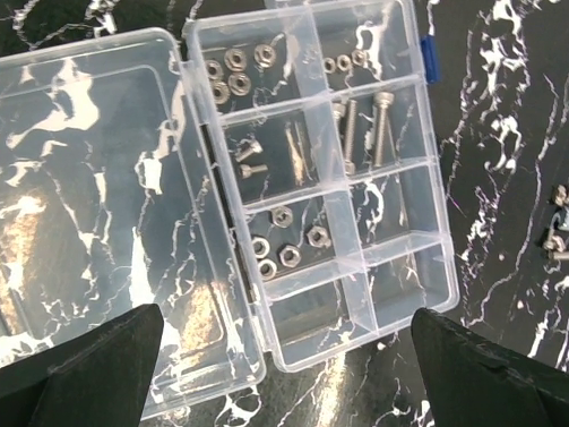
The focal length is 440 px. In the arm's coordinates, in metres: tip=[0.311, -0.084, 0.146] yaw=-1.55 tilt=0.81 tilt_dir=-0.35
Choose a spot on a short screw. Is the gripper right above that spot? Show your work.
Short screw: at (253, 147)
Spot straight below the gripper: (211, 266)
Error right in the picture ≈ 0.027 m
Error up in the picture ≈ 0.072 m
Picture right, in the arm's axes = (cos(yaw), sin(yaw)) = (cos(-1.55), sin(-1.55)) = (0.021, -1.000)
Picture up, in the arm's axes = (-sin(yaw), cos(yaw)) = (1.000, 0.021)
Move = error right * picture right + error up * picture up = 0.027 * (0.021, -1.000) + 0.072 * (1.000, 0.021) = (0.073, -0.025) m
Target = tip + move = (0.311, -0.084) + (0.073, -0.025) = (0.384, -0.109) m
Distance to move = sqrt(0.073^2 + (-0.025)^2) = 0.077 m
Lined up (within 0.02 m)? 0.077 >= 0.02, so no
